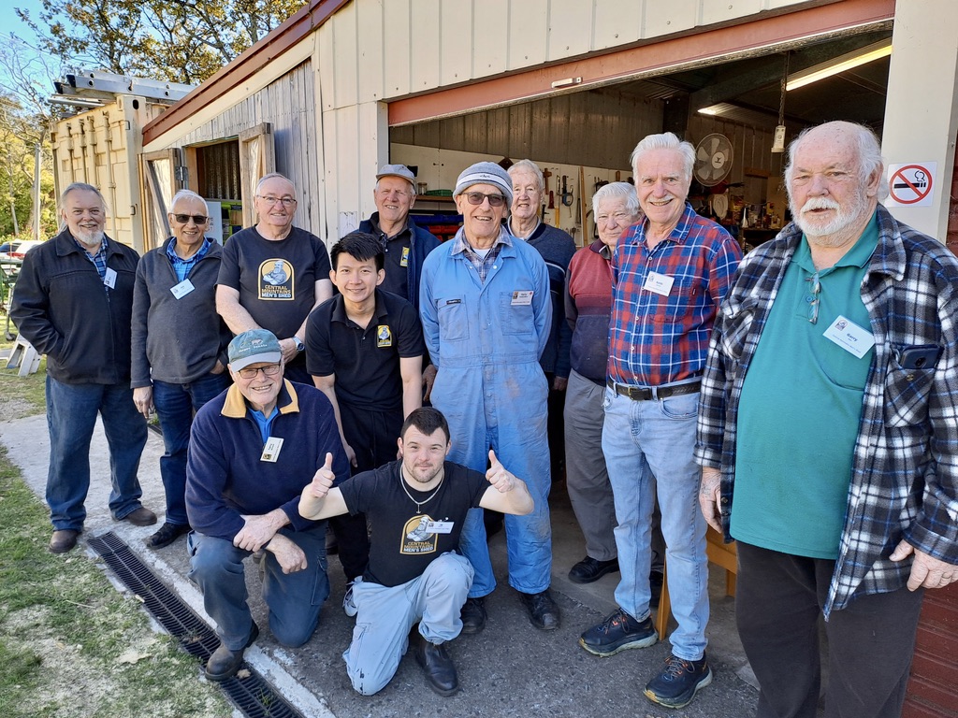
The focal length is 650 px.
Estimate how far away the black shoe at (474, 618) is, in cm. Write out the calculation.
Edge pixels: (473, 598), (473, 634)
Real size across the view ≈ 15.7 cm
Apparent size = 634 - 598 = 36 px
Depth = focal length * real size / apparent size = 650 * 15.7 / 36 = 283.5 cm
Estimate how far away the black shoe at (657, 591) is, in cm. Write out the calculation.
Edge pixels: (656, 570), (656, 607)
Real size across the view ≈ 17.1 cm
Apparent size = 607 - 570 = 37 px
Depth = focal length * real size / apparent size = 650 * 17.1 / 37 = 300.4 cm
